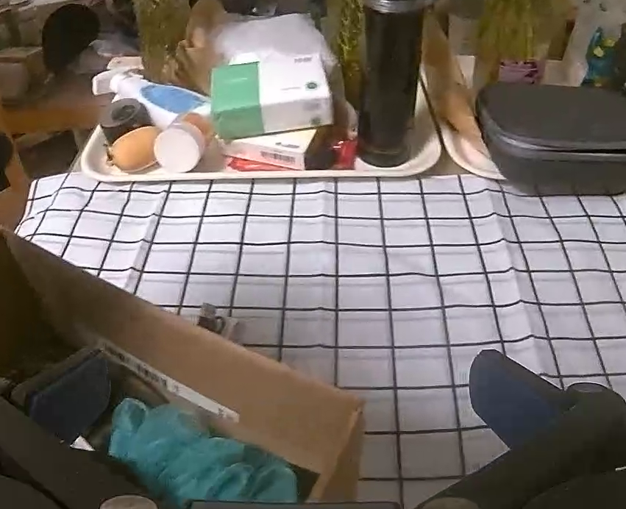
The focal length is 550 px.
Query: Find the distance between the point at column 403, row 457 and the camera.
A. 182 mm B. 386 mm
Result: B
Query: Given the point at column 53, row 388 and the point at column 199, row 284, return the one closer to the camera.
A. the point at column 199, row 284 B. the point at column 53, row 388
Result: B
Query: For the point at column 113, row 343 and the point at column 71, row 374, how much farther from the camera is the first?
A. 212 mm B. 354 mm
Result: A
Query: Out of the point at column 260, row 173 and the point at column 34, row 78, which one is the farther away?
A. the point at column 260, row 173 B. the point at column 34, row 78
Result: B
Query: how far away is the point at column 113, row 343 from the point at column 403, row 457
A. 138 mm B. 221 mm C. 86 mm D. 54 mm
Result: B
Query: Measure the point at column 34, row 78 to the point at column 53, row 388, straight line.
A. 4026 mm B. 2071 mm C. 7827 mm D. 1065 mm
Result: D
